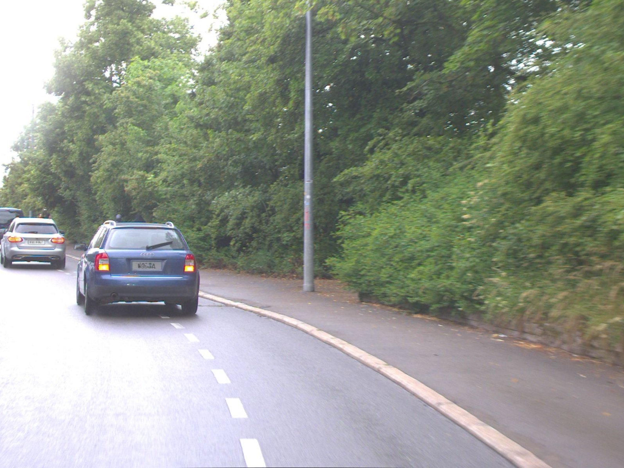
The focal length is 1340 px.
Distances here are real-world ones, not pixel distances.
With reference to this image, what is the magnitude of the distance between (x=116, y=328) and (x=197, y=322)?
4.85ft

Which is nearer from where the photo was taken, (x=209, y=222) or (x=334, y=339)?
(x=334, y=339)

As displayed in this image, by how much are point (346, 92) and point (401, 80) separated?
1.89 meters

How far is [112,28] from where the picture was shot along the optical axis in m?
58.4

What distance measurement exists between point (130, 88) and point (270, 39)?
69.2ft

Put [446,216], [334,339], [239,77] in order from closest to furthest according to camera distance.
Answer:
[334,339] → [446,216] → [239,77]

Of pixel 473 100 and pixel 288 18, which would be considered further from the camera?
pixel 288 18

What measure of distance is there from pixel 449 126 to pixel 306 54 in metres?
5.03

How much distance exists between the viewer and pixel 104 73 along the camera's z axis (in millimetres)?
52073

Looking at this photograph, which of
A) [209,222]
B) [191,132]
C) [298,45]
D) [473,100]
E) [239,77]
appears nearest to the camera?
[473,100]

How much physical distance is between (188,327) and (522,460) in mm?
10610

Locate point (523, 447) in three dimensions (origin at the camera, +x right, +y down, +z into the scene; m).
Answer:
(1.35, 1.36, 8.57)

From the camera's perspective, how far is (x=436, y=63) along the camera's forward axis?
29.3 metres

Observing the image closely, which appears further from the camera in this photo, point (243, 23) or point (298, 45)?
point (243, 23)

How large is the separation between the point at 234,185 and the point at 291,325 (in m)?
20.9

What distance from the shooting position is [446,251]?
18663 mm

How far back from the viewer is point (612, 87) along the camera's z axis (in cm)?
1428

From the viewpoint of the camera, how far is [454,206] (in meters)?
19.5

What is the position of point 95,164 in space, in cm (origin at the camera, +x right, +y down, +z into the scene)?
(-899, -287, 5531)

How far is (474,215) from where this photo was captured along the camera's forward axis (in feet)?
58.5

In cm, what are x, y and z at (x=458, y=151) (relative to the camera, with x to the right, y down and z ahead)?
(245, -138, 2243)

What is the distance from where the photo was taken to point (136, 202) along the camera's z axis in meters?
48.5

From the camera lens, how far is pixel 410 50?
1189 inches
